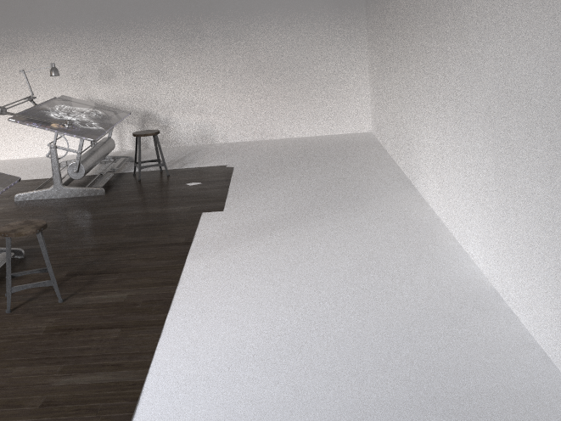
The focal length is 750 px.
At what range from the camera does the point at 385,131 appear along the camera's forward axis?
901cm

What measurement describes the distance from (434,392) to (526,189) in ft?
3.81

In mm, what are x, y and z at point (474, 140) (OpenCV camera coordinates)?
(1250, -454, 4901)

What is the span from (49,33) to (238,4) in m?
2.62

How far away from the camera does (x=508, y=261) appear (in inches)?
173

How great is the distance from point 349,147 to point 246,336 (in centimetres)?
547

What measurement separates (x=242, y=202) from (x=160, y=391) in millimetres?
3589

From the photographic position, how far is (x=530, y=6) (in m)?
3.63

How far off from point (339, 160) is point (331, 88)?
1883 mm

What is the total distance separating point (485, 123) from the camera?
15.1 ft

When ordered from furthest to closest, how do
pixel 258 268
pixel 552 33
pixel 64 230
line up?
1. pixel 64 230
2. pixel 258 268
3. pixel 552 33

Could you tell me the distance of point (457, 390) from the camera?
3586 mm

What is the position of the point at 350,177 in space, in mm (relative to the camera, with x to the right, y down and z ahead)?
(720, -342, 7855)

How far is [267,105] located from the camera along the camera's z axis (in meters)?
10.3

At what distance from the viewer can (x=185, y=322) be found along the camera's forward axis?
4.55 meters

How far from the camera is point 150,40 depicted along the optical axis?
10047 mm

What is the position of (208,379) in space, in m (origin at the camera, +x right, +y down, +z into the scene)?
(-0.37, 0.85, 3.83)

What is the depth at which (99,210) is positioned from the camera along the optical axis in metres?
7.30

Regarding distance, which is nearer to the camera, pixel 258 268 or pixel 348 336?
pixel 348 336

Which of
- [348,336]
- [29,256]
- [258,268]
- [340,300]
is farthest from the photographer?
[29,256]

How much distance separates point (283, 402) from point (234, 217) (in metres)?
3.26

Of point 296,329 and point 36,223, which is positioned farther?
point 36,223

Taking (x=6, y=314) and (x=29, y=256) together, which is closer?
(x=6, y=314)
